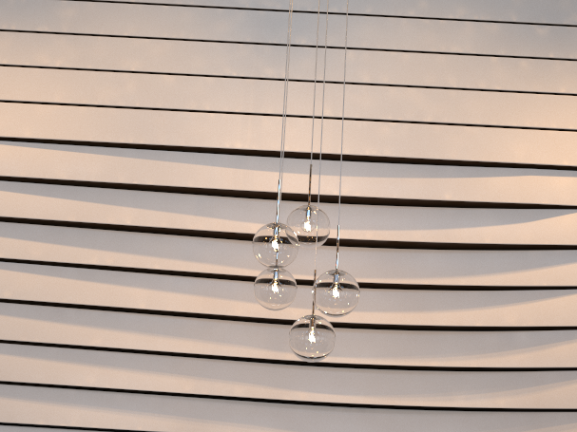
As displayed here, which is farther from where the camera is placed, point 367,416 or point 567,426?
point 367,416

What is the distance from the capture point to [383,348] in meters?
3.95

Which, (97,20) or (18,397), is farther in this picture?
(97,20)

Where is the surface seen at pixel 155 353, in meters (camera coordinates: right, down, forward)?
(-0.63, 0.66, 3.99)

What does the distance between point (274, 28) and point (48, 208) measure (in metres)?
1.35

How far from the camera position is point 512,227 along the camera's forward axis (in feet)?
12.5

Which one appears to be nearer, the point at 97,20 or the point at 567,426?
the point at 567,426

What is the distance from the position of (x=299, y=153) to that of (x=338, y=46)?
561mm

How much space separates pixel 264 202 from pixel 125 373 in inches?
40.1

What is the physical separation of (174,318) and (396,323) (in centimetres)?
104

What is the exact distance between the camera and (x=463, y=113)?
3.89 m

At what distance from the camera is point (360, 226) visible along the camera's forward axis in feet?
12.7

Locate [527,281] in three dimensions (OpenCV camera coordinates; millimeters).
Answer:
(1089, 300, 3790)

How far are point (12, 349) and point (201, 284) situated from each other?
2.94 feet

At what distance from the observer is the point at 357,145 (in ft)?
12.6

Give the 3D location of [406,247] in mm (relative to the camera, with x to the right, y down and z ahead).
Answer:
(559, 149, 3954)

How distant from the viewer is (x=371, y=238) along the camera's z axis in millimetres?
3851

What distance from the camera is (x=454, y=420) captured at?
12.9 feet

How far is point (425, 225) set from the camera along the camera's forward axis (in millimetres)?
3856

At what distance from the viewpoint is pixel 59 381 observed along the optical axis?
3.80m

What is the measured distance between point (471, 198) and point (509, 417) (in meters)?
1.03
